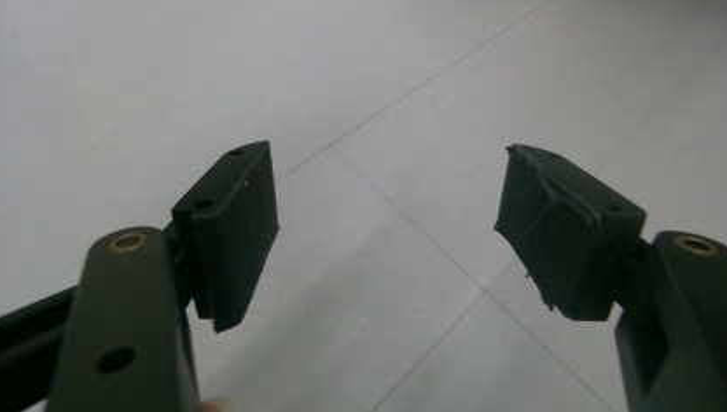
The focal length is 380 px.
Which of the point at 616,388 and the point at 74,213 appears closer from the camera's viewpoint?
the point at 616,388

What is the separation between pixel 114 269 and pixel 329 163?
11.2 centimetres

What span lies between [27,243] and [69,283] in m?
0.026

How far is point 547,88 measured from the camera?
201 millimetres

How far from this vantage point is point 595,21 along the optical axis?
0.232 m

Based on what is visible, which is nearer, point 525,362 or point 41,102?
point 525,362

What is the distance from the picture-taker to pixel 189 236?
0.076 m

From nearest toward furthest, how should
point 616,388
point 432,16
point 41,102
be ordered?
point 616,388 → point 41,102 → point 432,16

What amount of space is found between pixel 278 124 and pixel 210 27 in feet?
0.277

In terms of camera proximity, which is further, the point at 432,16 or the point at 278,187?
the point at 432,16

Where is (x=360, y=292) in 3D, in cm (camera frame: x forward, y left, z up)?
(14.3, 0.1, -3.3)

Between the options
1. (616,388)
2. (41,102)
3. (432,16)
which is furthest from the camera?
(432,16)

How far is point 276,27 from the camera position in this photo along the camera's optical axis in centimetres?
21.6

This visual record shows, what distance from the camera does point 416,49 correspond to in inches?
8.32

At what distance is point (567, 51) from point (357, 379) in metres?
0.210

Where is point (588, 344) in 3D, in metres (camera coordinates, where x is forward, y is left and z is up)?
(0.138, -0.083, -0.051)

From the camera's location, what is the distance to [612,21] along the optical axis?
0.233 meters

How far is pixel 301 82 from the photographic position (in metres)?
0.195

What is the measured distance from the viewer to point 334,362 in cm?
13.1

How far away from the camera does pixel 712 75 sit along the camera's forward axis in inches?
8.39

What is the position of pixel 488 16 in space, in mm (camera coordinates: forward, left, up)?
(229, -76, 115)

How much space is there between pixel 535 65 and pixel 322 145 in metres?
0.130
